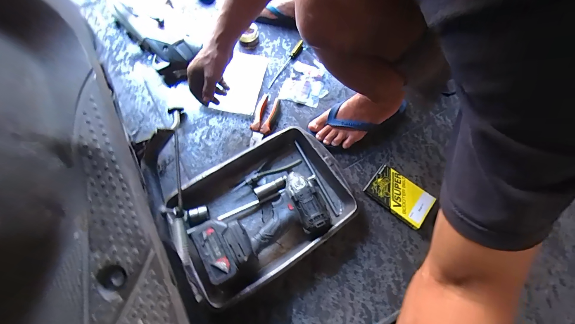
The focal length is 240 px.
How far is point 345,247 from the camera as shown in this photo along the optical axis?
50.4 centimetres

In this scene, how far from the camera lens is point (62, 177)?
18.8 centimetres

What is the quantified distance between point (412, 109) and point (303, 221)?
0.427 m

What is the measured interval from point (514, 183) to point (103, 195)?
30.8cm

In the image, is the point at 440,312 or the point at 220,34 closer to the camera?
the point at 440,312

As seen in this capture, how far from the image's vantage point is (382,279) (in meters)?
0.480

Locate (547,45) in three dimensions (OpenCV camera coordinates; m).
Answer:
(0.153, -0.069, 0.144)

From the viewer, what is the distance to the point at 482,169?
17.7 centimetres

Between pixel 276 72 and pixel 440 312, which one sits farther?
pixel 276 72

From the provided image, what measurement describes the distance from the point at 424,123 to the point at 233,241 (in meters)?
0.543

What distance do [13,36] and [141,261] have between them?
20.3cm

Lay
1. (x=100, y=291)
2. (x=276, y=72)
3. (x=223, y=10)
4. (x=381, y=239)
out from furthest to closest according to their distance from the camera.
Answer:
(x=276, y=72)
(x=381, y=239)
(x=223, y=10)
(x=100, y=291)

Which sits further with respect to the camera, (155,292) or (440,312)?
(440,312)

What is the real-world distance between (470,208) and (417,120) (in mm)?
496

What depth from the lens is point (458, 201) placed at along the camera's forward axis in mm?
208

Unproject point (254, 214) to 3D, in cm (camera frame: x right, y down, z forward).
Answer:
(-7.1, 11.2, 52.1)

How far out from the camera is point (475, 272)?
0.758 feet

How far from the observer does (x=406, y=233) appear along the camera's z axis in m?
0.517

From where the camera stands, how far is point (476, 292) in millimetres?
232

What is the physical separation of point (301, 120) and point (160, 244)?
0.474 metres

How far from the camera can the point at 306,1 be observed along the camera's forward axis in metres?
0.247

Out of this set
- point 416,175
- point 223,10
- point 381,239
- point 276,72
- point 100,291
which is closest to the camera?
point 100,291

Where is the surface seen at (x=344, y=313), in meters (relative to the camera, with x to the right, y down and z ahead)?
(0.106, 0.283, 0.456)
